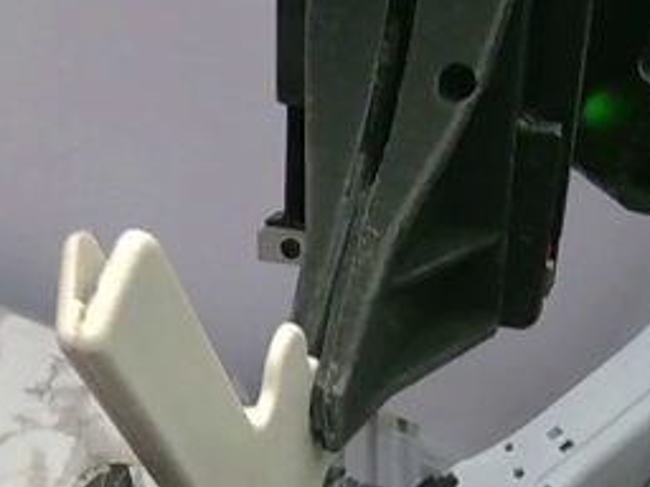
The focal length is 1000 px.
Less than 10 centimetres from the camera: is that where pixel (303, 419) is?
No
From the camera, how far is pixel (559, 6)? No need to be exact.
About 24 centimetres
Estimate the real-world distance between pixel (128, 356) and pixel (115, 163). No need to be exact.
About 69 centimetres
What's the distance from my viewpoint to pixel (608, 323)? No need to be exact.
About 83 centimetres
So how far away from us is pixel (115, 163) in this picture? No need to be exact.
About 79 centimetres
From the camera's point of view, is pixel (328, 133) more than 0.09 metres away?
Yes
